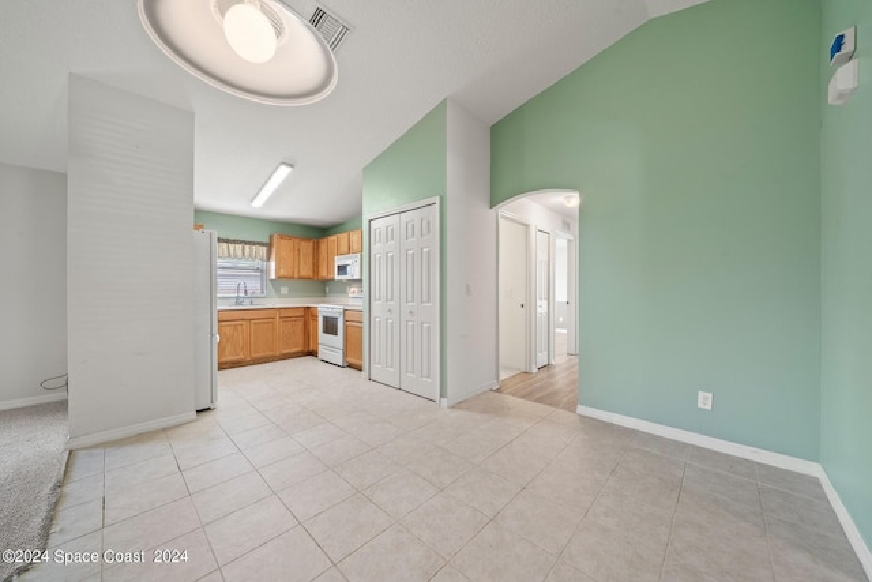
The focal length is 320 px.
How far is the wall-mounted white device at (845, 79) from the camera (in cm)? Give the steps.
Edge pixels: (844, 63), (843, 103)
Physical size: about 20.4 cm
Size in pixels = sqrt((844 - 843)^2 + (103 - 63)^2) = 40 px
Depth = focal length * physical size / size in pixels = 320 * 20.4 / 40 = 163.2 cm
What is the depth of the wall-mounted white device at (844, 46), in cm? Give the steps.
Edge pixels: (854, 26), (831, 65)
Physical size: about 23.6 cm
Size in pixels = sqrt((854 - 831)^2 + (65 - 26)^2) = 45 px
Depth = focal length * physical size / size in pixels = 320 * 23.6 / 45 = 167.8 cm
